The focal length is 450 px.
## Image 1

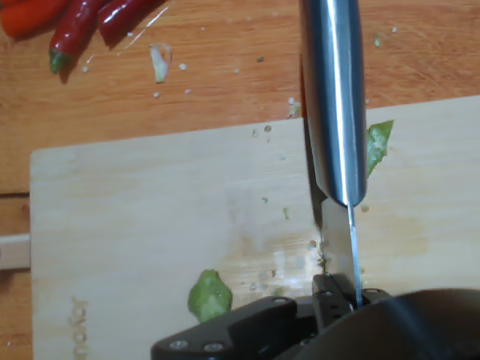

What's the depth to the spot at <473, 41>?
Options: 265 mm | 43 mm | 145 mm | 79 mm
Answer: 265 mm
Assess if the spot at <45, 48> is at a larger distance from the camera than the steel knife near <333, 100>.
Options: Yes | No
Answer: Yes
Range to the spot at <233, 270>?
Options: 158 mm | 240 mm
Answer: 240 mm
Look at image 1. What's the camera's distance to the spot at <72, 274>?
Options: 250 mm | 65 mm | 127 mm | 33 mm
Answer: 250 mm
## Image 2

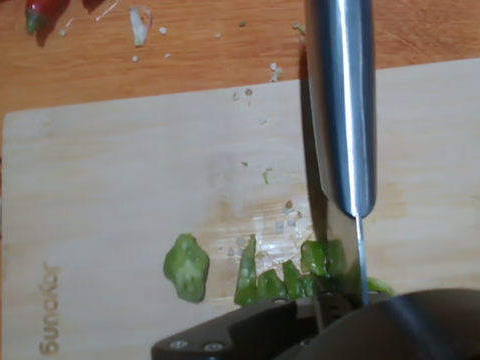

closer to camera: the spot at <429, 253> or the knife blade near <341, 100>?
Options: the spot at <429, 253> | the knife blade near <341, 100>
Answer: the knife blade near <341, 100>
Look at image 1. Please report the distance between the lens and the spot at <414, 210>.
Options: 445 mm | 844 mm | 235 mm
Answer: 235 mm
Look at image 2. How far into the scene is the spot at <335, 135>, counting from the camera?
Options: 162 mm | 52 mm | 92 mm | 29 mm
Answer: 162 mm
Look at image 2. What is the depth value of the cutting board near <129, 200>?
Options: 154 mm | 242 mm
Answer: 242 mm
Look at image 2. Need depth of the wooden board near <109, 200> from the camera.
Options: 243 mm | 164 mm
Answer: 243 mm
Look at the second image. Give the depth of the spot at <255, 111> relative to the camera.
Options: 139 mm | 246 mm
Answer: 246 mm
